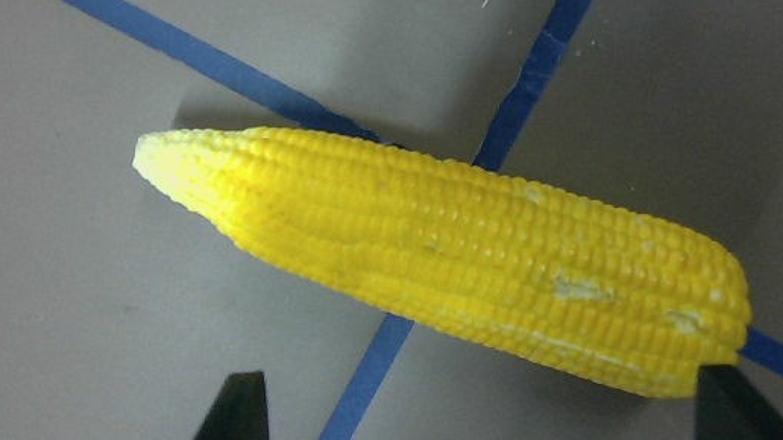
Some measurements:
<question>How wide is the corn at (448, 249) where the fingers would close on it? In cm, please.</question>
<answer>4.7 cm.</answer>
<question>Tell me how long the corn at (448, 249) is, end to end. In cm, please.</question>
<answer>18.2 cm.</answer>
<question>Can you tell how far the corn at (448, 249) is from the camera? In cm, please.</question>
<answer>19.1 cm.</answer>
